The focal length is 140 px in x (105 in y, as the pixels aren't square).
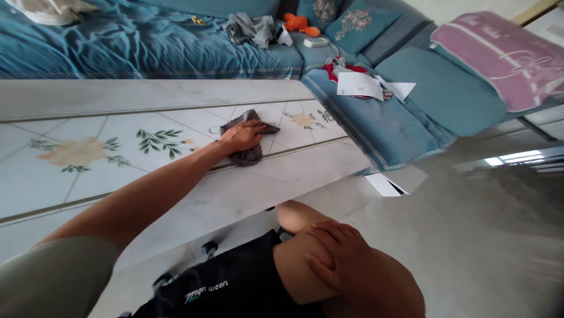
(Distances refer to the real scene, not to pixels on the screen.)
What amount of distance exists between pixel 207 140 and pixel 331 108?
812mm

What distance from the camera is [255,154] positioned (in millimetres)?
382

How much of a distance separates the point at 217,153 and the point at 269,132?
19.1cm

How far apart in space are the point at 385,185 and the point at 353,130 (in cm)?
87.2

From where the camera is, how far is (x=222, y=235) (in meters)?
0.63

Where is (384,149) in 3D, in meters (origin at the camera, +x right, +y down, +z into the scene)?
(0.586, -0.063, 0.738)

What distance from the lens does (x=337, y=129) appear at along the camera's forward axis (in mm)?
557

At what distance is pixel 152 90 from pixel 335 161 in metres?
0.64

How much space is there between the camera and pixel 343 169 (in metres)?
0.46

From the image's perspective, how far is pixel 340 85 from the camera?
0.81 meters

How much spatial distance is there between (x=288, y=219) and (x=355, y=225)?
70.1cm

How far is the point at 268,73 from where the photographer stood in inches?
32.63

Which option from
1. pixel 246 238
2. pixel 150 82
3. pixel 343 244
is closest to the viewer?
pixel 343 244

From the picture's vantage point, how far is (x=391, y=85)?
85.9 centimetres

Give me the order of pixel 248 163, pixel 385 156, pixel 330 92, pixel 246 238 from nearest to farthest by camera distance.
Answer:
pixel 248 163, pixel 246 238, pixel 385 156, pixel 330 92

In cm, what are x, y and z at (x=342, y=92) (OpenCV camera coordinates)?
(39.4, -50.7, 80.4)

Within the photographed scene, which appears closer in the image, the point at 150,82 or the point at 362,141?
the point at 150,82

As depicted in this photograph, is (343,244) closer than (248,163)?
Yes

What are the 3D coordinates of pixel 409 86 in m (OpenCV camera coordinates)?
(0.856, -0.609, 0.878)

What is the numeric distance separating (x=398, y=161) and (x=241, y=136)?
83.7 cm

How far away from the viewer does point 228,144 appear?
1.079ft

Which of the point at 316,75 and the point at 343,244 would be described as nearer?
the point at 343,244

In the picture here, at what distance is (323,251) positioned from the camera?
24.3 cm
